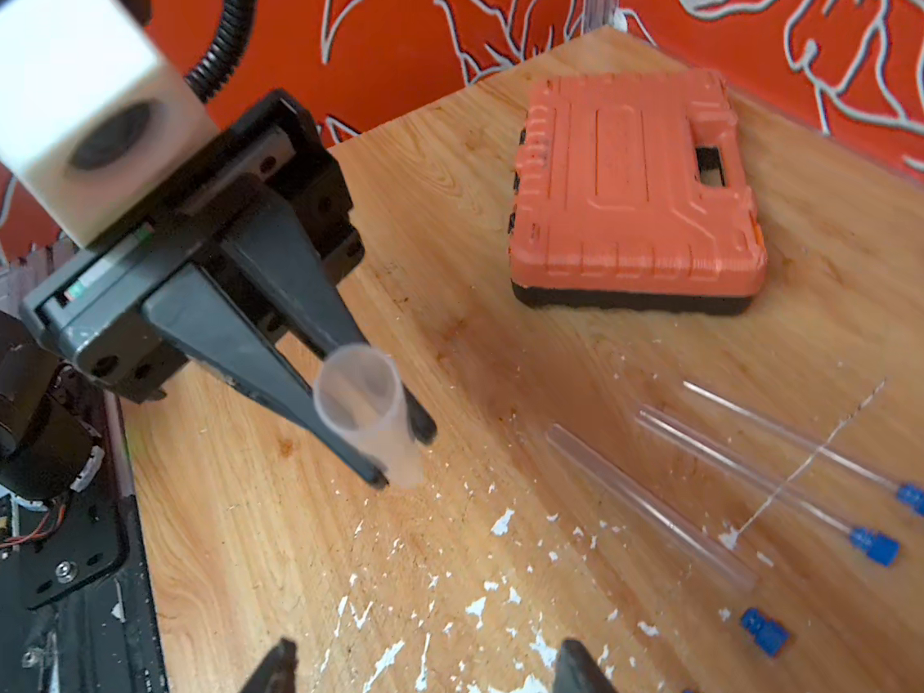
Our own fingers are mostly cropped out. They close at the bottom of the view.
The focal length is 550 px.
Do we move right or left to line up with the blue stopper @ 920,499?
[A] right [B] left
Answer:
[A]
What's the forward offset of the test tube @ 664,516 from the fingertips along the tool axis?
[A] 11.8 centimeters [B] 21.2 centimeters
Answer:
[B]
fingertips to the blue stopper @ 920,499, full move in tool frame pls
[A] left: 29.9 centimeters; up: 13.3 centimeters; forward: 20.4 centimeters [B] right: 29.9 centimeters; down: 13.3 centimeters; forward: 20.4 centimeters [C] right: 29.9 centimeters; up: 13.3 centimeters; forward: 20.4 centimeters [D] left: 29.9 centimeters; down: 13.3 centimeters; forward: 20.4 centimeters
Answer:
[B]
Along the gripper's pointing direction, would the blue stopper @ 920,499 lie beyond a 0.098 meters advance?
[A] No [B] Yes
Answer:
[B]
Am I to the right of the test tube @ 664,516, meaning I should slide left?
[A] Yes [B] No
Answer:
[B]
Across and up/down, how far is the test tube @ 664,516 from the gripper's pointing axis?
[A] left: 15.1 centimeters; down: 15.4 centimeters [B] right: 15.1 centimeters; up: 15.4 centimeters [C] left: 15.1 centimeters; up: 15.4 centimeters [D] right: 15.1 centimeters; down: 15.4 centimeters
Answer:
[D]
